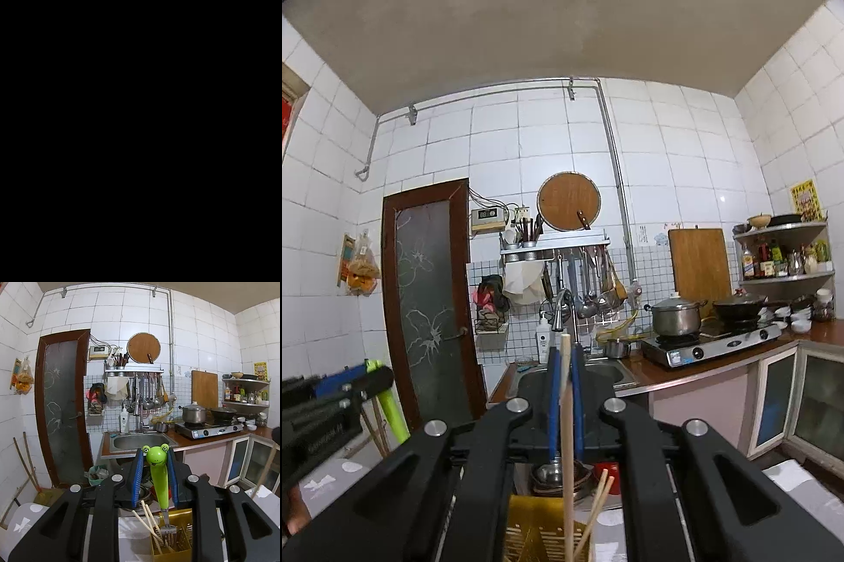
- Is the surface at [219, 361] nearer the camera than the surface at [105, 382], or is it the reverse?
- The surface at [105, 382].
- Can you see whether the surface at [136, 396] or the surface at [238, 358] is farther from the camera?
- The surface at [238, 358].
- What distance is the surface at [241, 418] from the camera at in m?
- 1.59 metres.
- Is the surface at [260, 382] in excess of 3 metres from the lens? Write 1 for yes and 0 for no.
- 0
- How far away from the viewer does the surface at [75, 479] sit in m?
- 1.48 metres.
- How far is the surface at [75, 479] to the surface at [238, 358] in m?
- 2.94 metres.
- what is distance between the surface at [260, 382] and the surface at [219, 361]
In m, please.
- 0.66 metres.
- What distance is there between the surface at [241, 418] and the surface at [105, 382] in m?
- 1.86 metres.
